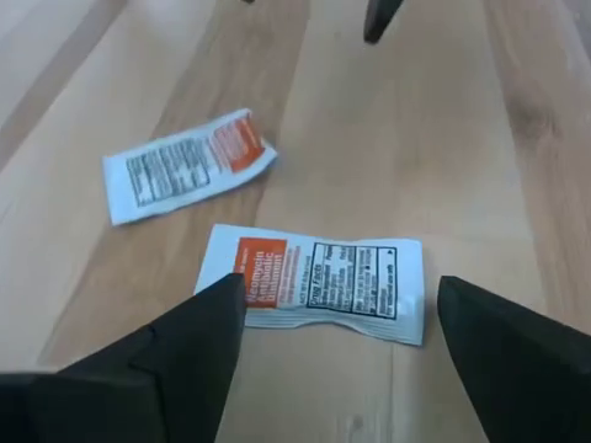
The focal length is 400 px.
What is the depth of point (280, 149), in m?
0.14
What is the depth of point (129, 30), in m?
0.17
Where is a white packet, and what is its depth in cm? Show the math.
Location: (349, 283)
Edges: (201, 268), (424, 293)
Apparent size = sqrt((424 - 201)^2 + (293 - 268)^2) = 224 px
True size ≈ 6.2 cm
Distance = focal length * true size / apparent size = 400 * 6.2 / 224 = 11.1 cm
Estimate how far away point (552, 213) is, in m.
0.13
